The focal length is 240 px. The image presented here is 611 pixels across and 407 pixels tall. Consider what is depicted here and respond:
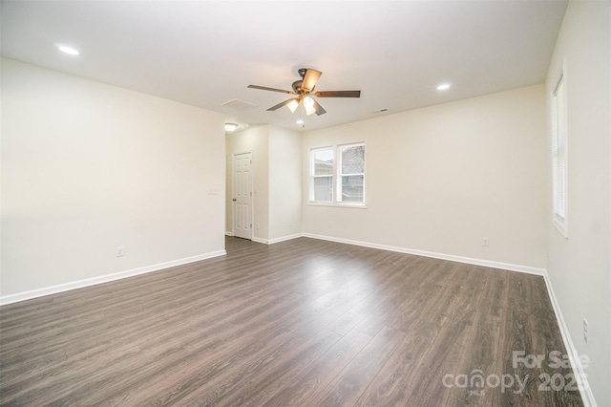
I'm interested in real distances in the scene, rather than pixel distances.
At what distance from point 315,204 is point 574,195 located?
16.2 feet

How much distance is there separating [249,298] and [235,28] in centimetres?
284

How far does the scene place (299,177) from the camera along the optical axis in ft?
21.7

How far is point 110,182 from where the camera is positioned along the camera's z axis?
3.52 m

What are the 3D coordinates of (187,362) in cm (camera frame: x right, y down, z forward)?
(-89, 119, 182)

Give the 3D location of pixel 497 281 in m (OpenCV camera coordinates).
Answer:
(2.68, 1.08, 3.37)

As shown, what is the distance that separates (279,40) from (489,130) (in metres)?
3.61

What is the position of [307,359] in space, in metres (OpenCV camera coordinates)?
(0.02, 1.19, 1.85)

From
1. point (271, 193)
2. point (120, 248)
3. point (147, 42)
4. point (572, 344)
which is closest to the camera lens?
point (572, 344)

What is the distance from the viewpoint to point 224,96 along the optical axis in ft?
12.8

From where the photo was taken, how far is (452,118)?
4.28 meters

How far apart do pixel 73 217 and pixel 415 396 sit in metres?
4.27

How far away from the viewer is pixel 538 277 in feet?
11.5

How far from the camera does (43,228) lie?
119 inches

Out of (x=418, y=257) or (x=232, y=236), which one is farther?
(x=232, y=236)

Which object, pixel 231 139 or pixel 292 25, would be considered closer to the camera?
pixel 292 25

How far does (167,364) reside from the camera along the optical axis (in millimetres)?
1805

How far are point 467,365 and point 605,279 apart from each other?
1034 millimetres

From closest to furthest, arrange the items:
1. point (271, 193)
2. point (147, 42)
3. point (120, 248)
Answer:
1. point (147, 42)
2. point (120, 248)
3. point (271, 193)

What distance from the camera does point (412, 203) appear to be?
15.7 feet

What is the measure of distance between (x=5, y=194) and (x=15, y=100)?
3.59 feet

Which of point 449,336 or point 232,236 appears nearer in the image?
point 449,336

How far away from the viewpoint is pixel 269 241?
231 inches
